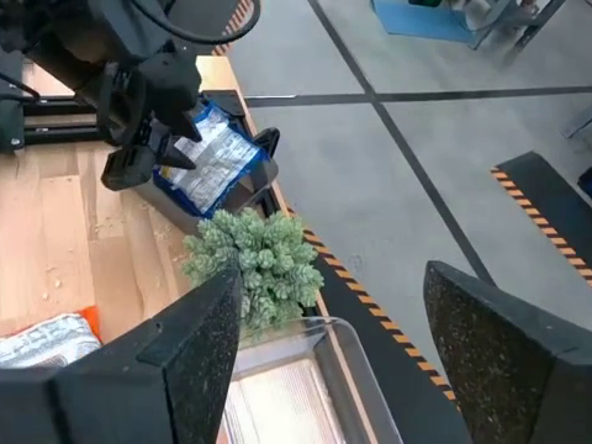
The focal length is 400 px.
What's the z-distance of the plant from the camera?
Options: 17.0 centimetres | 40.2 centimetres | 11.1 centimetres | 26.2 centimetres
40.2 centimetres
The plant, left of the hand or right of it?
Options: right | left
left
